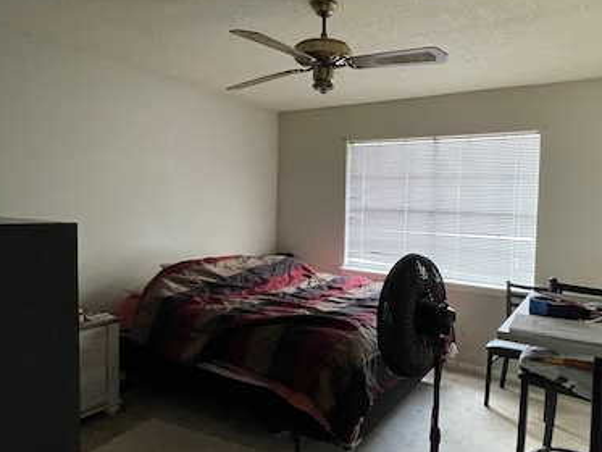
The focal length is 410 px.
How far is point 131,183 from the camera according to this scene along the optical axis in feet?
11.2

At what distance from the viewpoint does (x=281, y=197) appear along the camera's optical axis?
4752 millimetres

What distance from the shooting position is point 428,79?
3.15 meters

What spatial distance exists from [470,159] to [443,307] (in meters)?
2.46

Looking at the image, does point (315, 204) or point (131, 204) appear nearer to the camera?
point (131, 204)

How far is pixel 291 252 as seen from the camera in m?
4.74

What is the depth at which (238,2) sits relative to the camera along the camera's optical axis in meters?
2.09

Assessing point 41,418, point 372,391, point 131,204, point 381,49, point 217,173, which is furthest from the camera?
point 217,173

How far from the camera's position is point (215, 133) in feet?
13.3

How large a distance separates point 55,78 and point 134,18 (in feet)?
3.08

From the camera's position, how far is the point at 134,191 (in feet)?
11.3

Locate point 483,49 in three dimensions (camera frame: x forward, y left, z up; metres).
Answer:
(2.49, -1.18, 1.13)

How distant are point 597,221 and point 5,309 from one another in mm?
3542

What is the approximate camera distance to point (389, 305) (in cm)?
148

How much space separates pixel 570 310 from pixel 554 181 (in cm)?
212

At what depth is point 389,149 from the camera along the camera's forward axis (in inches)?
158

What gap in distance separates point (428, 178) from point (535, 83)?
118 centimetres

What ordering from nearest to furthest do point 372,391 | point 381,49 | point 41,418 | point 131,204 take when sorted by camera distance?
1. point 41,418
2. point 372,391
3. point 381,49
4. point 131,204

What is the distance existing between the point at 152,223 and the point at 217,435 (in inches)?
71.4

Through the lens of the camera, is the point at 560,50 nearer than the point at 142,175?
Yes

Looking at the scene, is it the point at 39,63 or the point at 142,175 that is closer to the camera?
the point at 39,63

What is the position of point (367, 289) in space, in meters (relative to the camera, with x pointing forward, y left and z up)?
(3.47, -0.60, -0.55)

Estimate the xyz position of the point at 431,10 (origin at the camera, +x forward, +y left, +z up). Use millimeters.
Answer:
(2016, -682, 1101)
